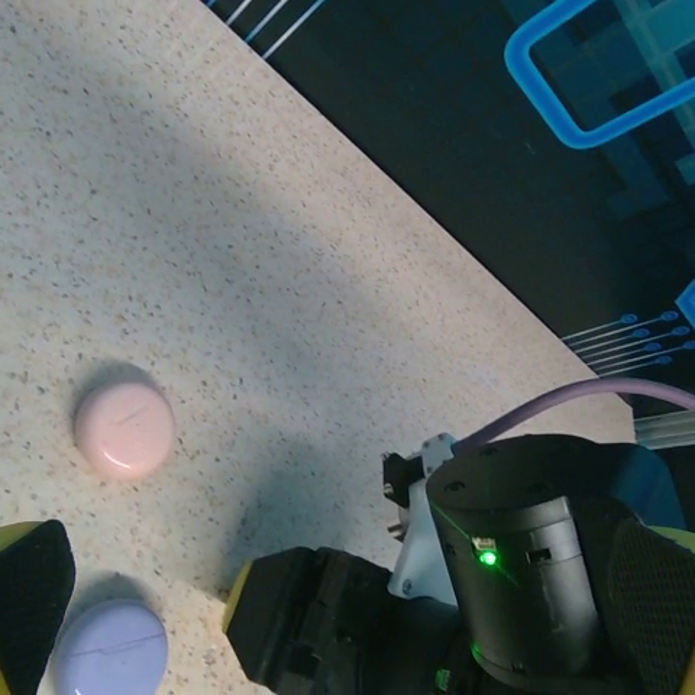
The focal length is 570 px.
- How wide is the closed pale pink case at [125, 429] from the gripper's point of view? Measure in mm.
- 48 millimeters
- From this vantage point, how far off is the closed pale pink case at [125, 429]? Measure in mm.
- 273 millimeters
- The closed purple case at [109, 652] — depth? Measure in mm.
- 239 millimeters
